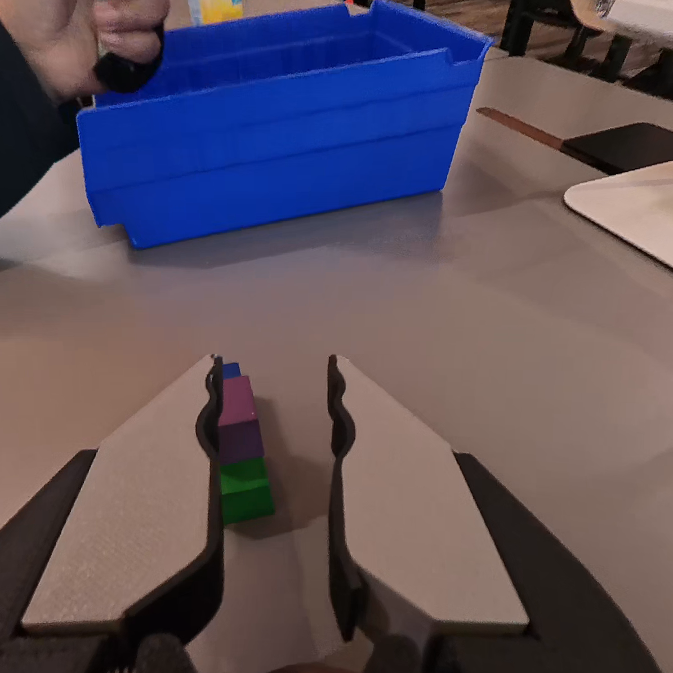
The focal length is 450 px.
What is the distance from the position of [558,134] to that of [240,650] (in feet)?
1.760

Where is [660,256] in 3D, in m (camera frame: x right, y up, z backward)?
(0.206, 0.046, -0.339)

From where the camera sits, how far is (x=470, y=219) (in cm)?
38.8

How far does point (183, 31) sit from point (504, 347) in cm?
41.2

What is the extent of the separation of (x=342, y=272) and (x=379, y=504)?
0.265 m

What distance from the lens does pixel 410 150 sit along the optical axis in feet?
1.268

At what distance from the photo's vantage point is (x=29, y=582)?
57mm

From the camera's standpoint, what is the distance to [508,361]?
26.7cm

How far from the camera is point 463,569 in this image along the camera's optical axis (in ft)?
0.225

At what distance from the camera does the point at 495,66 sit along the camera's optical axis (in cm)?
69.8

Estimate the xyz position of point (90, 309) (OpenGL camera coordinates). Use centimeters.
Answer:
(-17.2, 1.7, -30.2)

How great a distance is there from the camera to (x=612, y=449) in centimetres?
22.2

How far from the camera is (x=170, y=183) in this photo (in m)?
0.331

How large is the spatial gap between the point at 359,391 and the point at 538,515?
0.129 metres

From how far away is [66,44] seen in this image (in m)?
0.330

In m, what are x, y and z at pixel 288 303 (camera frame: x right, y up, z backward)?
(-0.034, 0.019, -0.307)
